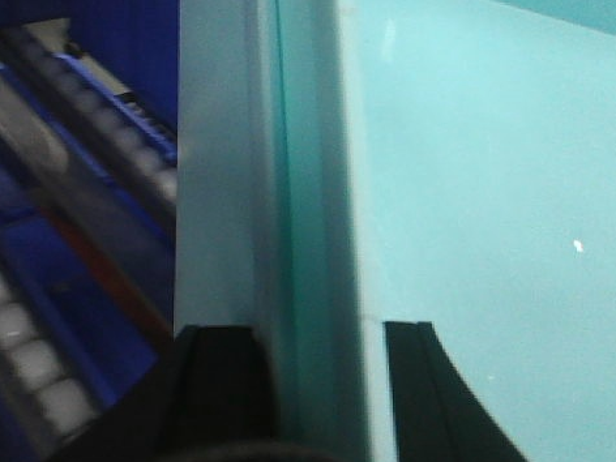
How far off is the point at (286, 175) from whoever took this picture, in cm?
11.2 cm
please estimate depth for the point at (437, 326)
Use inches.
8.3 in
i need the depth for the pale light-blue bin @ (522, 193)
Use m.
0.239 m
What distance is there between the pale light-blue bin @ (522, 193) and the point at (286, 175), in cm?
15.1 cm
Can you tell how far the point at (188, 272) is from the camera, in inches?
7.3 in
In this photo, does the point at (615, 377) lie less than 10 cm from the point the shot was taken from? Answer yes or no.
no
